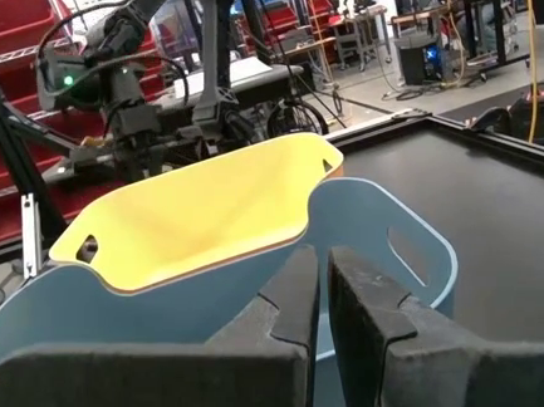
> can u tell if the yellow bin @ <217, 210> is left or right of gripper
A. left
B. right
A
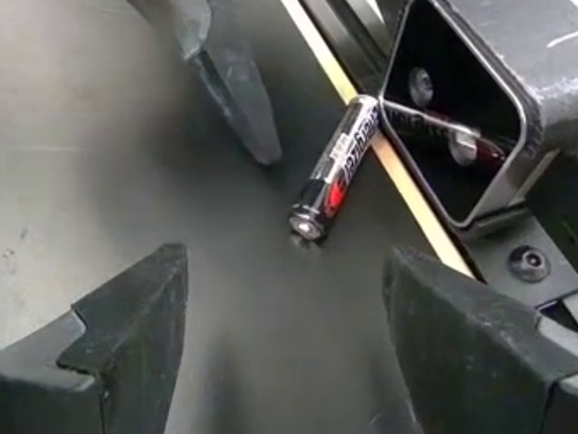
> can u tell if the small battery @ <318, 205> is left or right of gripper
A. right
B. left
A
